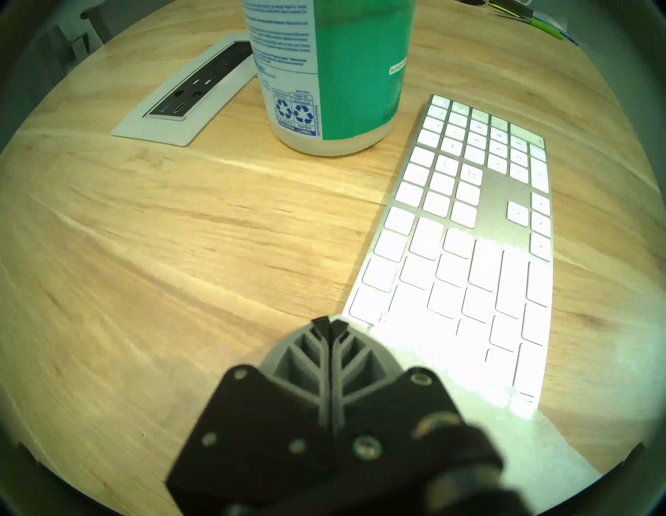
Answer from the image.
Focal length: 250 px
### From the camera's point of view, which is nearer: the spot at 140,328 or the spot at 118,87?
spot at 140,328

### Tell me the distance from the viewpoint to the spot at 488,290. Use millimetres. Leave out the unit.
135

### Please estimate how far the spot at 397,24 lies from the spot at 404,392. Use millimetres. Leave out the unit.
176

### Measure how far the spot at 140,328 and the spot at 405,48 are from each other. Use millimetres. Leave out the unit.
237

### how far is the spot at 299,223 from the spot at 488,290 in real life
Use millimetres. Leave out the unit.
120

### In this photo, does the spot at 404,392 lie less than 30 millimeters from the point the shot was taken from? Write 1 for yes and 0 for no.
0

### For this image, determine the depth of the spot at 405,48. Use millimetres. Leave out the unit.
141

